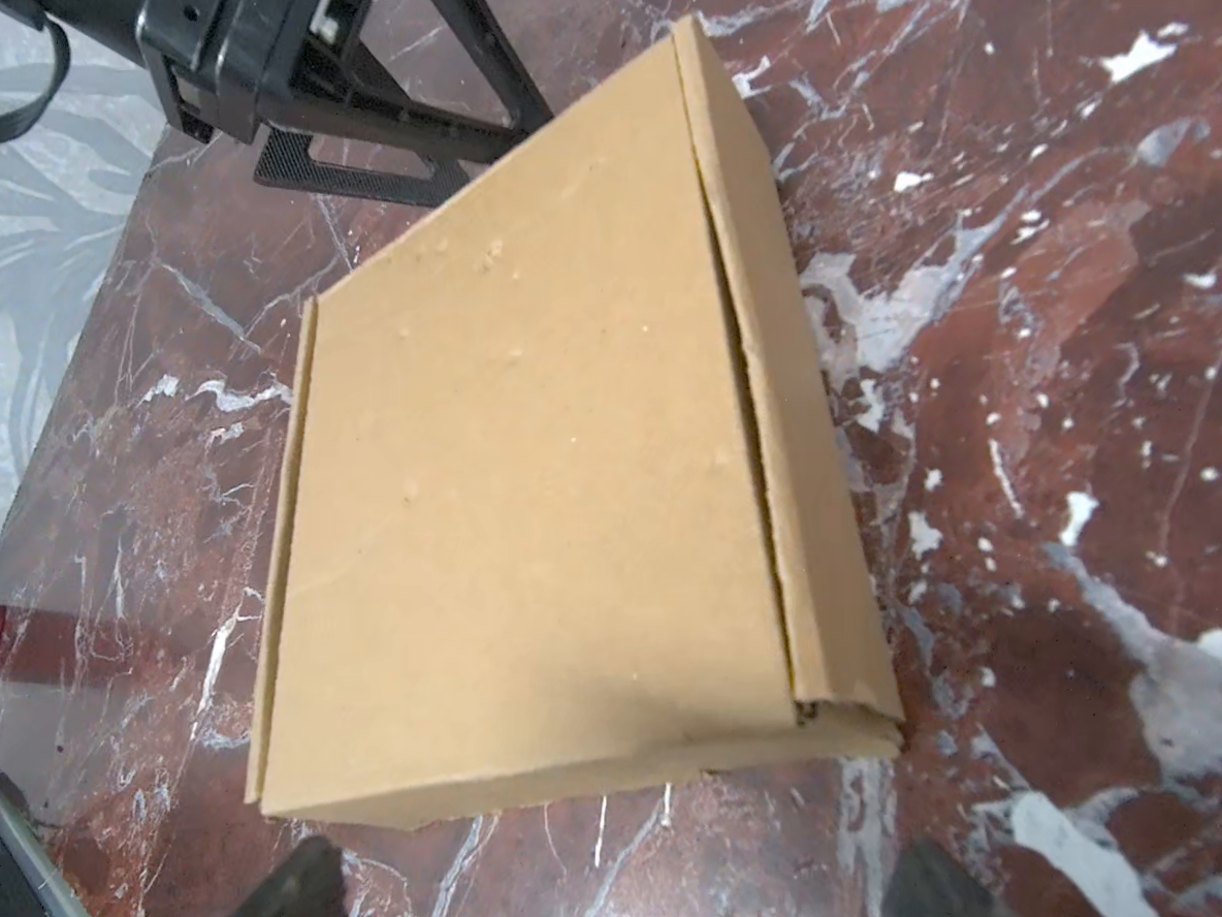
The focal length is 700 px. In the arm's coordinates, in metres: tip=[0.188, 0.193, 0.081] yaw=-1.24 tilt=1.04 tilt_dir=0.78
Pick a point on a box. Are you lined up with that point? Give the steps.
Box: at (574, 588)
Where the gripper would land if it went straight down: (805, 844)
Gap right in the picture ≈ -0.024 m
Gap up in the picture ≈ 0.045 m
Picture right, in the arm's axes = (cos(yaw), sin(yaw)) = (cos(-1.24), sin(-1.24)) = (0.325, -0.946)
Picture up, in the arm's axes = (-sin(yaw), cos(yaw)) = (0.946, 0.325)
Move = gap right × picture right + gap up × picture up = -0.024 × (0.325, -0.946) + 0.045 × (0.946, 0.325) = (0.035, 0.037) m
New position = tip + move = (0.188, 0.193) + (0.035, 0.037) = (0.223, 0.230) m
Length of the move = √(0.035² + 0.037²) = 0.051 m
Lined up (within 0.02 m)? 0.051 ≥ 0.02, so no
